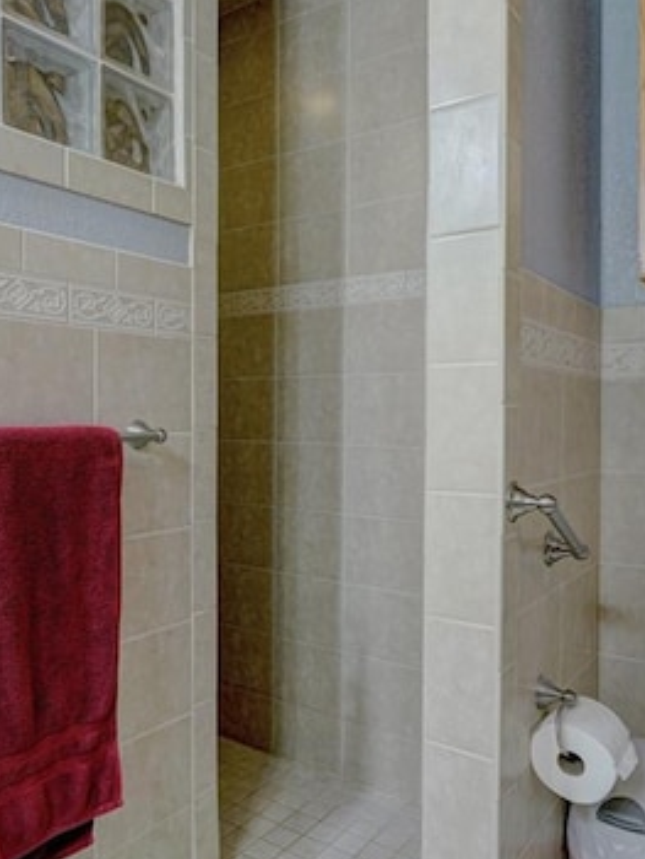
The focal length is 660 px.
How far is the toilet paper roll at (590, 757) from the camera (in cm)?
113.2
